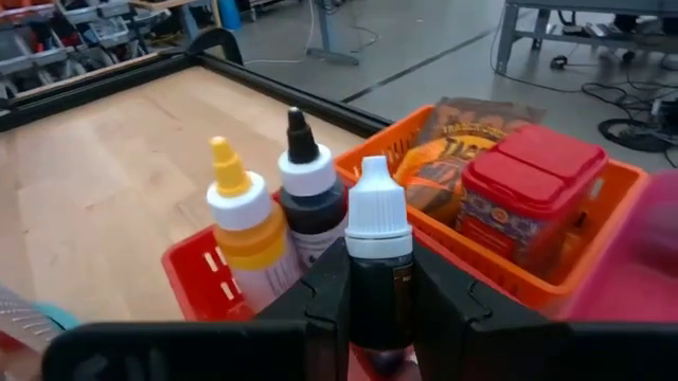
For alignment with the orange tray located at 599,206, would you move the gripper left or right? Right, no doubt.
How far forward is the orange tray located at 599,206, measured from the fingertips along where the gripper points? 9.8 centimeters forward.
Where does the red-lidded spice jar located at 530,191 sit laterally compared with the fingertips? It's 7.3 centimeters to the right.
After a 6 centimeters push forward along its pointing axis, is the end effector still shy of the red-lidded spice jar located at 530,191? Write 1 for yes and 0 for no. 0
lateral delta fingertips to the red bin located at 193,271 That's 9.3 centimeters to the left.
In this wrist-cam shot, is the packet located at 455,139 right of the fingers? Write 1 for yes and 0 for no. 1
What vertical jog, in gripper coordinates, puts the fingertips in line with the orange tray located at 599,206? It's 2.7 centimeters down in the gripper's frame.
